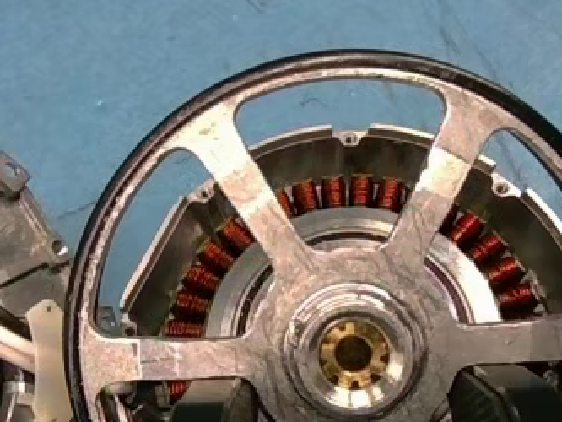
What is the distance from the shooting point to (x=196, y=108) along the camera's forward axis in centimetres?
10.0

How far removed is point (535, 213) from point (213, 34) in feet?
0.483

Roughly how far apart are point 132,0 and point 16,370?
155 mm

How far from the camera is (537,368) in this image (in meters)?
0.100

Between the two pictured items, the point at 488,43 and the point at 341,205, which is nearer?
the point at 341,205

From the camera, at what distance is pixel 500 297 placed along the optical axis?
104 mm

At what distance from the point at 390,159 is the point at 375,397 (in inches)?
1.55

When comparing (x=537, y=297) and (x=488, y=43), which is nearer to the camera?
(x=537, y=297)

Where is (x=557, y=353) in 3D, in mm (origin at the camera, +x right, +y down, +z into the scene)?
(40, 21, 94)

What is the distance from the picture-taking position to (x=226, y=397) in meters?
0.077

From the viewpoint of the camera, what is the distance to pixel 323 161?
0.112m

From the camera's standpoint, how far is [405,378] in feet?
0.300

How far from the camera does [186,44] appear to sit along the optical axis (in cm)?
22.3

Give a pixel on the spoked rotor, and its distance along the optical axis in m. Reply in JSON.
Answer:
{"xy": [346, 345], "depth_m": 0.092}

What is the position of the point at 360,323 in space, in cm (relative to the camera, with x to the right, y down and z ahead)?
(1.1, 1.6, 9.2)

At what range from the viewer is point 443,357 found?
3.62 inches

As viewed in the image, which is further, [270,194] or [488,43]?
[488,43]

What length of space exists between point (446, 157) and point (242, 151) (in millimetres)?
29
